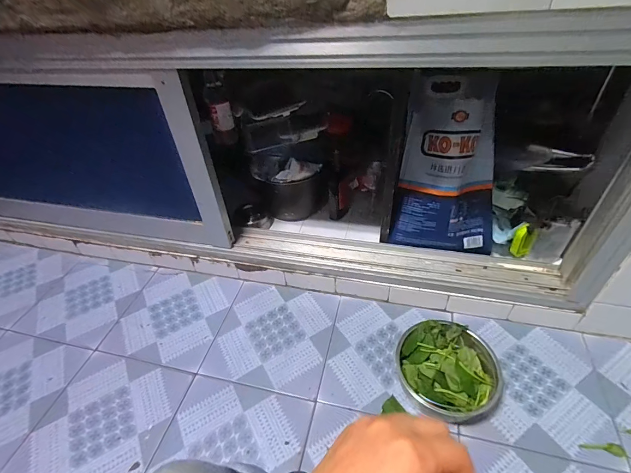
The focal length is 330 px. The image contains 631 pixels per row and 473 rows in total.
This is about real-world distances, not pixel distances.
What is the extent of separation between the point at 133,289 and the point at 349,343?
0.657 metres

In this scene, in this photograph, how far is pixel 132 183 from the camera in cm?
121.1

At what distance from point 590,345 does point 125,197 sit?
148.4 cm

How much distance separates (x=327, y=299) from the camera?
3.099 feet

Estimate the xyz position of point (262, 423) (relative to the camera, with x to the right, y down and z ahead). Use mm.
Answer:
(-114, 403, 721)

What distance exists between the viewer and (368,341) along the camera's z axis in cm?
84.4

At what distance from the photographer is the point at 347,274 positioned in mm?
904

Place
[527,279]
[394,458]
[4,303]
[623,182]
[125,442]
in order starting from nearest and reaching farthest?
[394,458]
[623,182]
[125,442]
[527,279]
[4,303]

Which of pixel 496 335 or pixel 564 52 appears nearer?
pixel 564 52

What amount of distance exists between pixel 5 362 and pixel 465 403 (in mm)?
1114

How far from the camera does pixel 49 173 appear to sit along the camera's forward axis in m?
0.978

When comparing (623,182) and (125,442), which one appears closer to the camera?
(623,182)

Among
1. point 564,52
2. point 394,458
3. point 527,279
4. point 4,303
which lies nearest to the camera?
point 394,458

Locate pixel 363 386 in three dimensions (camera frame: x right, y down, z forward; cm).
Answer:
(10.9, 34.3, 76.7)

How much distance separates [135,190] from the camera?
1.290 m

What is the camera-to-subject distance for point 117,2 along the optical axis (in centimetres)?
57.2

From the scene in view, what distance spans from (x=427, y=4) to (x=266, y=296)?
2.483 ft

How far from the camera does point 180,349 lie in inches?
33.79

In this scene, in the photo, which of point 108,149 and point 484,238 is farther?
point 108,149

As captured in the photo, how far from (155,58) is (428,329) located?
0.819 metres

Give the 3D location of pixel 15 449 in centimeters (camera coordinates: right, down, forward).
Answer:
(-64.0, 45.5, 71.4)

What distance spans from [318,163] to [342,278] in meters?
0.346

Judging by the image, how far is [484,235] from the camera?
87.4cm
